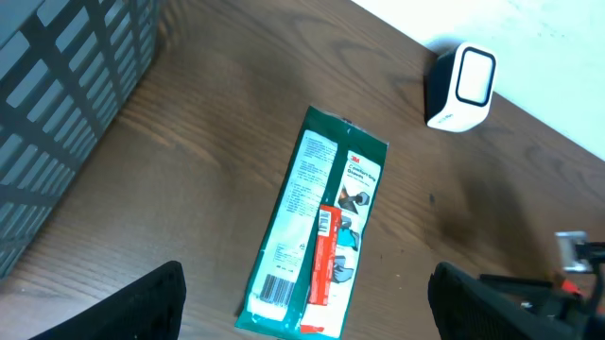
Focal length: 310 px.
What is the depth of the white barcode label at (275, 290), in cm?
37.2
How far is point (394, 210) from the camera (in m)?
0.464
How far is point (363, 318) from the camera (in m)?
0.413
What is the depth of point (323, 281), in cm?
38.3
